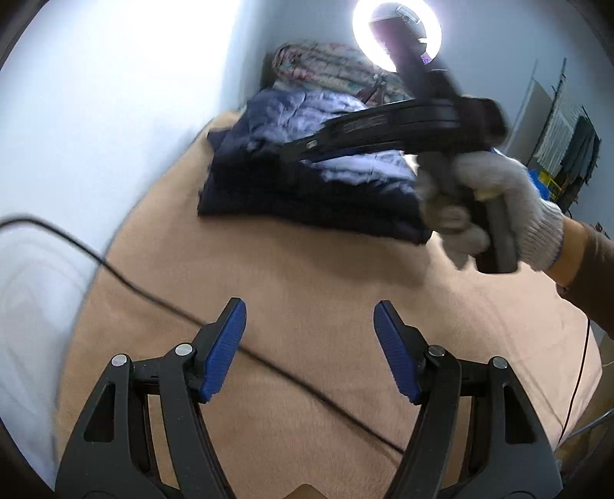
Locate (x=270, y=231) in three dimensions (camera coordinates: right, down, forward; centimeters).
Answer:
(-3.5, -1.5, 23.0)

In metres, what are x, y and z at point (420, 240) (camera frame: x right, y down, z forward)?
(0.130, -0.007, 0.255)

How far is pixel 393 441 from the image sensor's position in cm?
11.0

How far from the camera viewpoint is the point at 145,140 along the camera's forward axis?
0.776 feet

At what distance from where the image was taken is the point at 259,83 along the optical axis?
832mm

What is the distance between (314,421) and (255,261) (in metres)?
0.135

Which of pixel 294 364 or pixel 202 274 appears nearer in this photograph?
pixel 294 364

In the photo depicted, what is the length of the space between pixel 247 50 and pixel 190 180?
1.917 feet

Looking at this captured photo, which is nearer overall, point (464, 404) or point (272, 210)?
point (464, 404)

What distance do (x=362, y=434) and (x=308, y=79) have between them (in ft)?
3.948

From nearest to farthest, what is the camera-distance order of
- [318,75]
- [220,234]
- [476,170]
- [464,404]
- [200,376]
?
[200,376]
[476,170]
[464,404]
[220,234]
[318,75]

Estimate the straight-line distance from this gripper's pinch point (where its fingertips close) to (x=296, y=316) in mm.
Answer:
48

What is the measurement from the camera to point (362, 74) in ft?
2.949

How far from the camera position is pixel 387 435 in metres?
0.114

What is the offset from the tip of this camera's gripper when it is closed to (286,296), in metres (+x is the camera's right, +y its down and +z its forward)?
(-0.016, 0.004, 0.055)

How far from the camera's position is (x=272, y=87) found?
3.159ft

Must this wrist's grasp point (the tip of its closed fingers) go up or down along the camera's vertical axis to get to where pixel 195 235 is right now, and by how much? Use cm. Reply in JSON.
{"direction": "up", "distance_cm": 4.5}

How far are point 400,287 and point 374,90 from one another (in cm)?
57.3

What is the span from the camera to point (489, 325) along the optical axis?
193 mm

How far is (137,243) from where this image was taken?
0.574 feet

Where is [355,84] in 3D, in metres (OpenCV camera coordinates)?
(0.231, -0.777, 0.938)

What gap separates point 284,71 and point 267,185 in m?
0.984

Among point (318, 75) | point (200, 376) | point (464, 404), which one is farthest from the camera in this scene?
point (318, 75)

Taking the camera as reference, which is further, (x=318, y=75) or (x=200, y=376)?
(x=318, y=75)

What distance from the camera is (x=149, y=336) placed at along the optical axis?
0.129m

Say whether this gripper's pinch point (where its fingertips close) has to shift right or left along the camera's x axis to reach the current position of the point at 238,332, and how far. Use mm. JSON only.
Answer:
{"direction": "left", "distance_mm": 31}

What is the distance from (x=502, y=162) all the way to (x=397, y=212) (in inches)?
5.95
